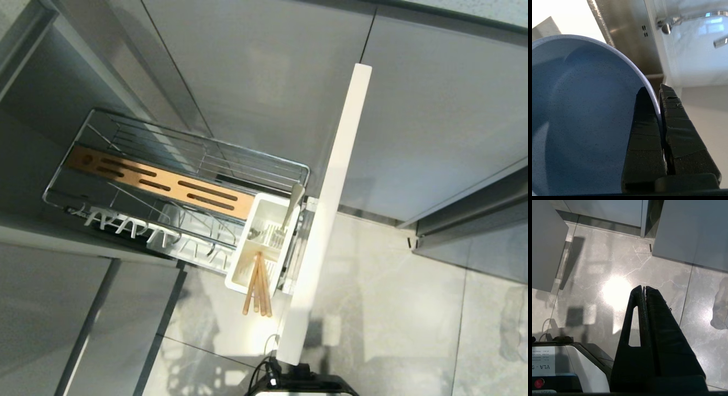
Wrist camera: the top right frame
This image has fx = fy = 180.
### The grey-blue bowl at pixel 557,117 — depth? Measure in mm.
140 mm

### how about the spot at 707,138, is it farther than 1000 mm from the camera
no

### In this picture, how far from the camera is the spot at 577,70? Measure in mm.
127 mm

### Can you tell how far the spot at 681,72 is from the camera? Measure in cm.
105.1 cm

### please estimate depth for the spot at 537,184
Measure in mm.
122 mm

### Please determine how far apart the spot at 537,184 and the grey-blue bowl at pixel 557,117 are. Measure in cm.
4.8 cm

